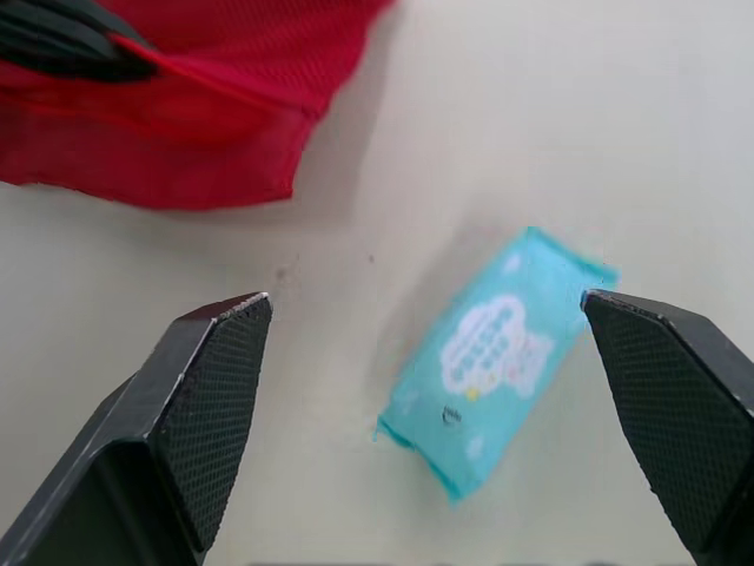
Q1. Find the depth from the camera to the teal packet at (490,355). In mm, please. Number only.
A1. 162

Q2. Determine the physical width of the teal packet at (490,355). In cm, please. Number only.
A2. 4.8

